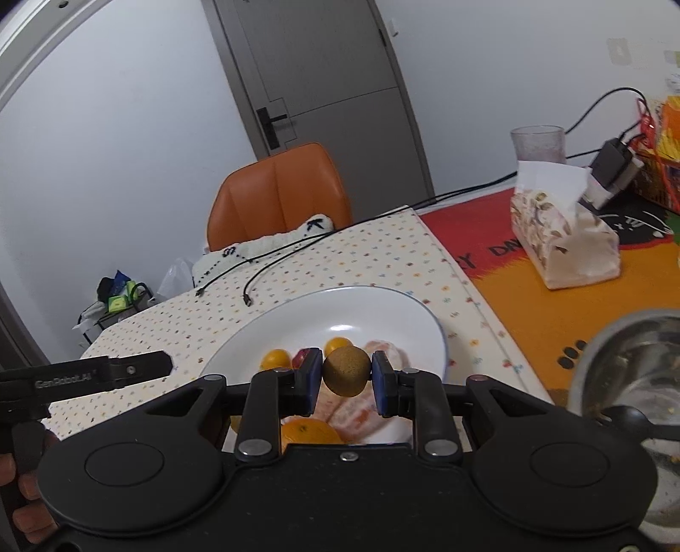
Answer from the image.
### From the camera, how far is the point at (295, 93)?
1.44 meters.

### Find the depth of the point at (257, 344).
0.29 meters.

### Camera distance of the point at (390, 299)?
0.27 meters.

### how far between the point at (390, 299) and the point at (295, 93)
1.57 meters.

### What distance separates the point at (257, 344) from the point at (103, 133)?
1.96 meters.

